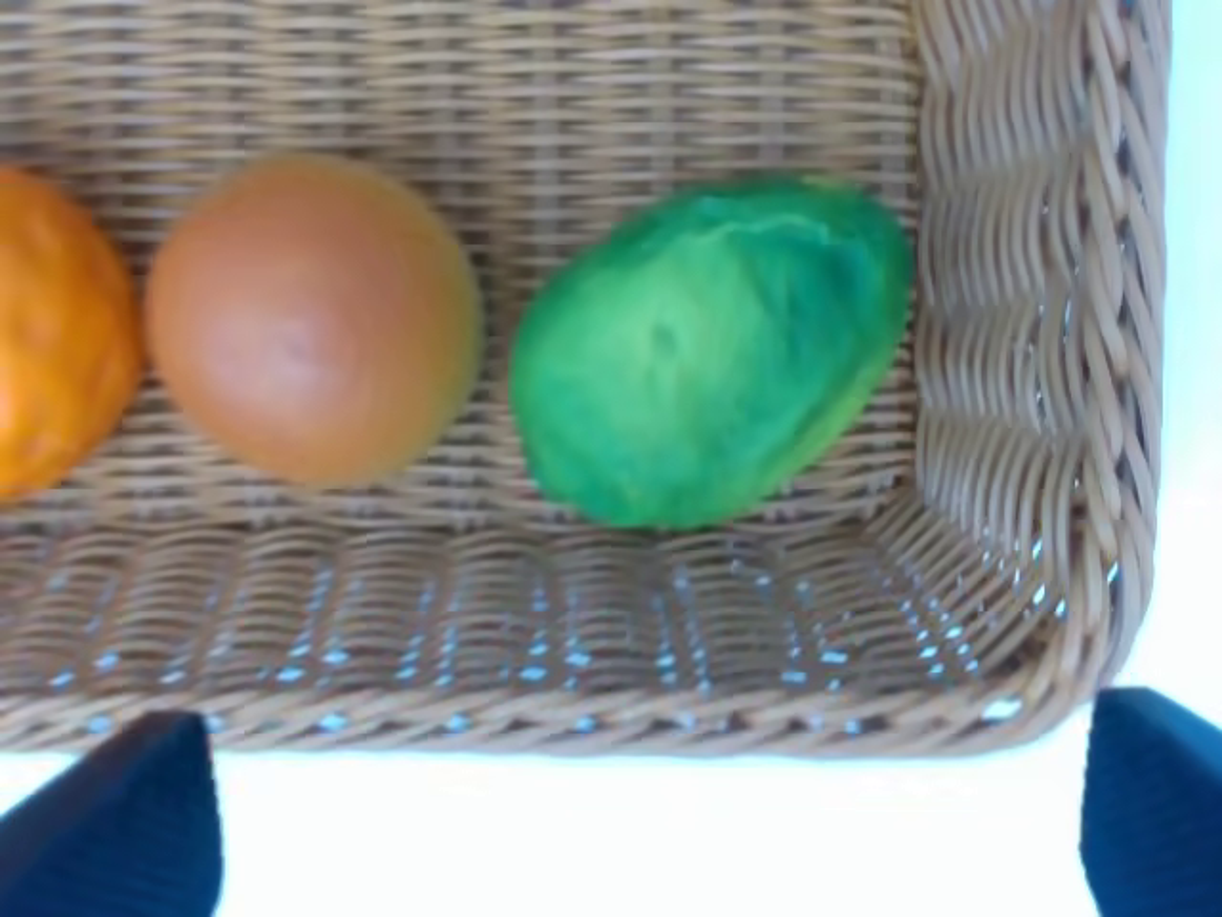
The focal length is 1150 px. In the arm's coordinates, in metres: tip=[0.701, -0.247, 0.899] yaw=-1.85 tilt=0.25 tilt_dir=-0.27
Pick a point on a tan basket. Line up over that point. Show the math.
Tan basket: at (944, 587)
Where the gripper would land: (630, 542)
Gap right in the image ≈ 0.066 m
Gap up in the image ≈ -0.012 m
Image right, in the arm's axes = (cos(yaw), sin(yaw)) = (cos(-1.85), sin(-1.85)) = (-0.276, -0.961)
Image up, in the arm's axes = (-sin(yaw), cos(yaw)) = (0.961, -0.276)
Move = gap right × image right + gap up × image up = 0.066 × (-0.276, -0.961) + (-0.012) × (0.961, -0.276) = (-0.030, -0.060) m
New position = tip + move = (0.701, -0.247) + (-0.030, -0.060) = (0.671, -0.307) m
Length of the move = √((-0.030)² + (-0.060)²) = 0.067 m
Already lined up (within 0.02 m)? 0.067 ≥ 0.02, so no
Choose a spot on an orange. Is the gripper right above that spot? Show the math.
Orange: at (69, 325)
Where the gripper would land: (630, 542)
Gap right in the image ≈ -0.111 m
Gap up in the image ≈ 0.044 m
Image right, in the arm's axes = (cos(yaw), sin(yaw)) = (cos(-1.85), sin(-1.85)) = (-0.276, -0.961)
Image up, in the arm's axes = (-sin(yaw), cos(yaw)) = (0.961, -0.276)
Move = gap right × image right + gap up × image up = -0.111 × (-0.276, -0.961) + 0.044 × (0.961, -0.276) = (0.073, 0.095) m
New position = tip + move = (0.701, -0.247) + (0.073, 0.095) = (0.774, -0.152) m
Length of the move = √(0.073² + 0.095²) = 0.120 m
Lined up (within 0.02 m)? 0.120 ≥ 0.02, so no
